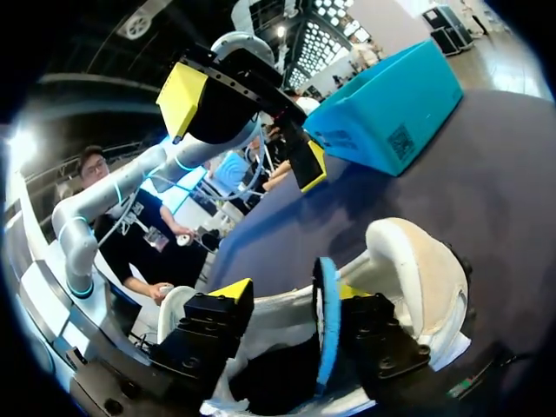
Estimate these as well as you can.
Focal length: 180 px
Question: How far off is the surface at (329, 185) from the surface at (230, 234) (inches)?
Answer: 24.3 inches

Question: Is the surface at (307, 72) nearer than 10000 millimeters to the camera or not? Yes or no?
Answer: yes

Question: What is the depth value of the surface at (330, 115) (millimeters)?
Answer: 282 millimeters

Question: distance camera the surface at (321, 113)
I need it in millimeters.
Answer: 309 millimeters

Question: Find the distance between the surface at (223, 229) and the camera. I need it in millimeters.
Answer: 4206 millimeters

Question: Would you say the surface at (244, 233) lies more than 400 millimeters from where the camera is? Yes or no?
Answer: yes

